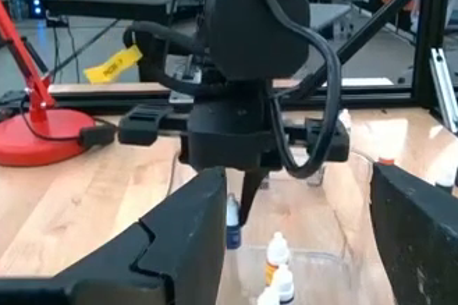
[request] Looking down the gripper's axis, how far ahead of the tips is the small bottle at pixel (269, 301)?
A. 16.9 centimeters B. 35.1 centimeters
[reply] A
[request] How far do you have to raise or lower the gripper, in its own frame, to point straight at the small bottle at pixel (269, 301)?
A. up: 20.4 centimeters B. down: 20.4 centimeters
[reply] B
